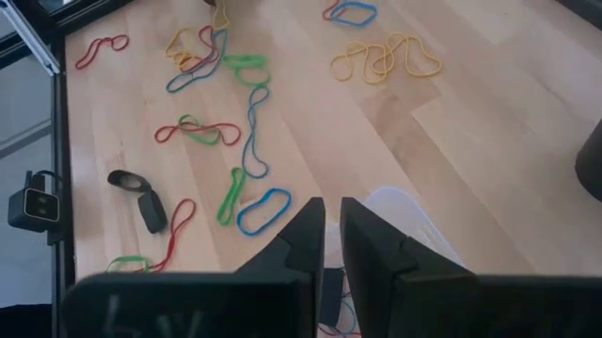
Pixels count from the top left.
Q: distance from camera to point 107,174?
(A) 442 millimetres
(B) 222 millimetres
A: (A)
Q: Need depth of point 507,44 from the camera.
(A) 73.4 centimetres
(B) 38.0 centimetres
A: (B)
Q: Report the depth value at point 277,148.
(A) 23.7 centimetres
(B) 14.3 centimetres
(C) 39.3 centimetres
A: (C)
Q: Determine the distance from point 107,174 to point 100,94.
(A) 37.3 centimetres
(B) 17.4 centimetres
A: (B)
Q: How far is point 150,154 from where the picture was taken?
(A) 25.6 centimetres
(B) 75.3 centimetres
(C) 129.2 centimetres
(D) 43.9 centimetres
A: (D)
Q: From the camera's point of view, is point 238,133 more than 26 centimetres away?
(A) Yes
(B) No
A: (A)
